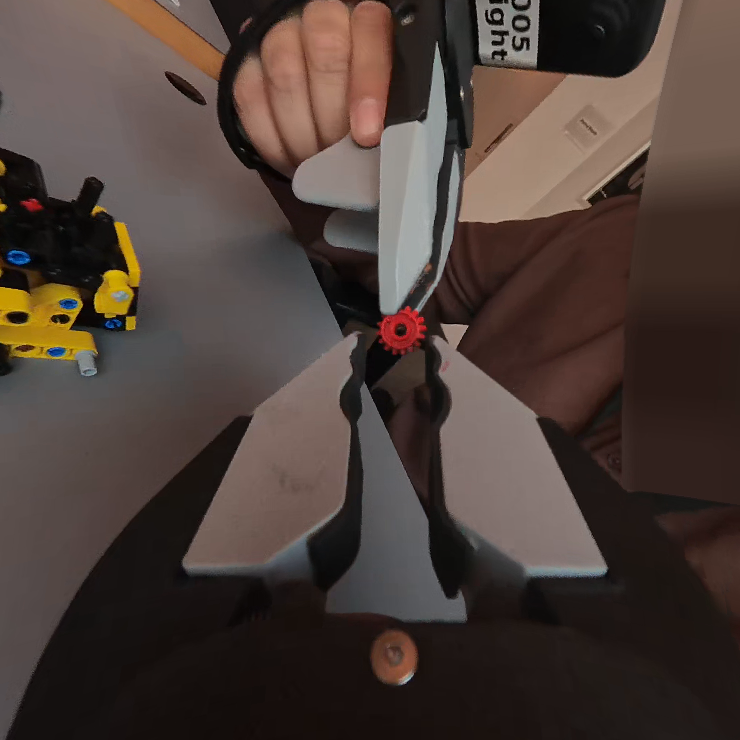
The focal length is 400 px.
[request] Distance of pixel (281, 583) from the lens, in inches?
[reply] 2.5 in.
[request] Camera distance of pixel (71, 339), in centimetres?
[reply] 15.0 cm.
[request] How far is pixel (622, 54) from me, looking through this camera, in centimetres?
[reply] 17.0 cm.
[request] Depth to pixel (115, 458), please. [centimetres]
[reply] 14.3 cm.
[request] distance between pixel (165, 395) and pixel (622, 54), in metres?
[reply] 0.243 m.
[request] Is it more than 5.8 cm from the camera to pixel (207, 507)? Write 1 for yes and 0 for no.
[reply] 1
